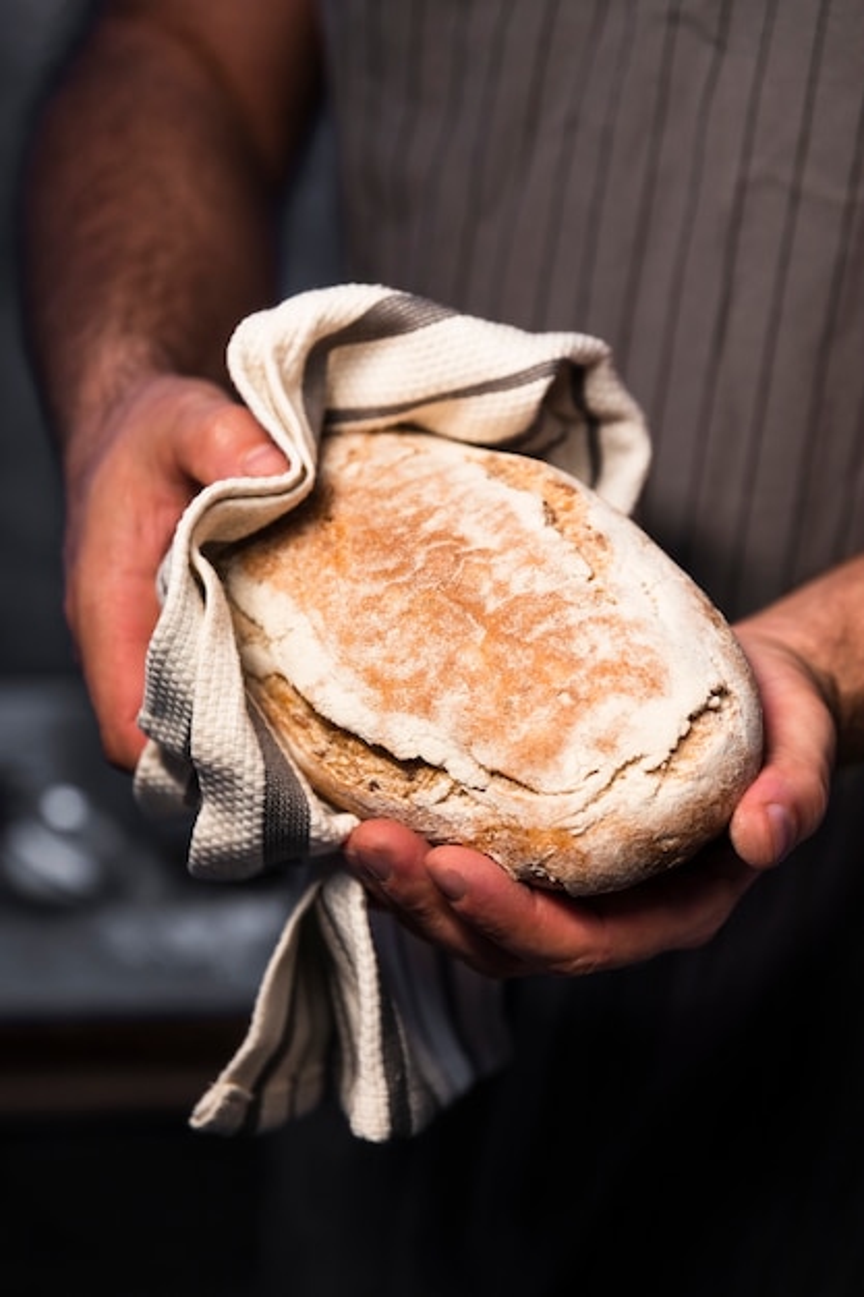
Along the camera's viewing axis, how much farther is point [788, 392] than point [336, 690]?
Options: 7.5 inches | 11.7 inches
7.5 inches
Seen from the camera, which is farther off, point [583, 802] or point [583, 419]?
Options: point [583, 802] | point [583, 419]
point [583, 419]
What's the 3D distance the loaf of bread at [494, 661] to point [336, 690]?
Options: 2.8 inches | 5.9 inches | 12.4 inches | 1.3 inches
2.8 inches
How far away from the viewer does the loaf of bread at [494, 661] sit?
Options: 15.9 inches | 34.6 inches
34.6 inches
What is the distance between point [788, 392] and point [583, 802], measured point to point?
Options: 12.5 inches | 7.9 inches | 5.0 inches | 19.8 inches
12.5 inches
